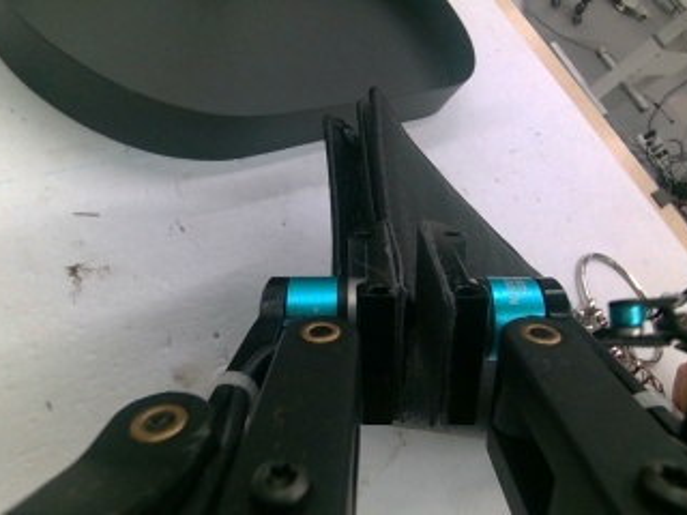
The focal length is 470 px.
sensor-to-surface at (117, 312) distance:
161 millimeters.
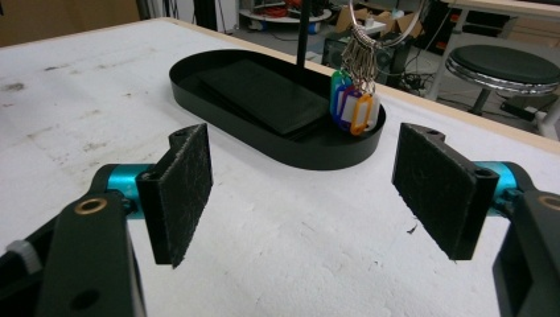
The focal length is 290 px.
sensor-to-surface at (412, 61) distance:
2104 millimeters.
